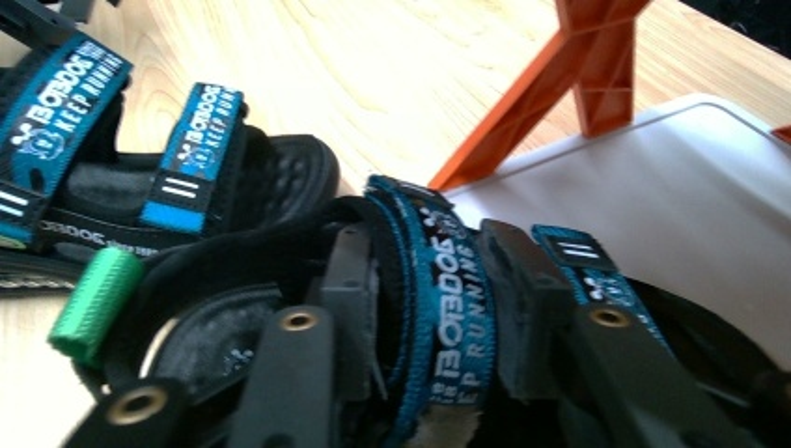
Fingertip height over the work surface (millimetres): 72
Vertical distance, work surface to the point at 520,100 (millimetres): 58
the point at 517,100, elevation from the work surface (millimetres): 59
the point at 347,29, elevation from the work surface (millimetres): 0
